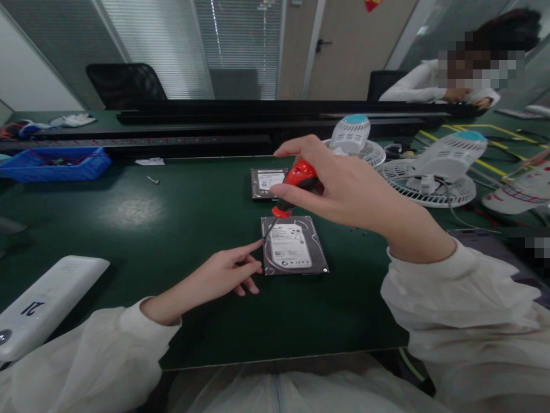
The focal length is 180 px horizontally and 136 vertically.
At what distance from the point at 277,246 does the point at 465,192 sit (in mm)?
442

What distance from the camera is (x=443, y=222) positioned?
1.404 ft

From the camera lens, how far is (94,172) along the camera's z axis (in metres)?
0.455

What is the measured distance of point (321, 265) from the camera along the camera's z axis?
0.286 m

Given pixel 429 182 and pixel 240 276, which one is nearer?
pixel 240 276

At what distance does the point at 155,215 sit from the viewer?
368mm

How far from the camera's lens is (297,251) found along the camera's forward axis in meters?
0.302

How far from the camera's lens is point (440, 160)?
0.374 meters

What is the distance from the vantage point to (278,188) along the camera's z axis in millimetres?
166

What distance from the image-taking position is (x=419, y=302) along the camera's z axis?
7.49 inches

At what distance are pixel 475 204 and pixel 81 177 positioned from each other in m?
0.951

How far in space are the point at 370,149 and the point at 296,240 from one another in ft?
1.370

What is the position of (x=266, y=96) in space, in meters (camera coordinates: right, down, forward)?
(-0.121, -1.883, 2.445)

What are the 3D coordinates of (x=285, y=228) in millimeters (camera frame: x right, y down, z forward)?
(18, 56, 339)

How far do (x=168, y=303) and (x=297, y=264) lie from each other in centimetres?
18.3

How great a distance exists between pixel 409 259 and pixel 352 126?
0.425m

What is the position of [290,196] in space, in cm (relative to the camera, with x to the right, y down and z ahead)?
(1.3, -1.2, 16.5)

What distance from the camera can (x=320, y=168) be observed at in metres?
0.156

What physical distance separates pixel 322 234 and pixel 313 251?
0.163 ft
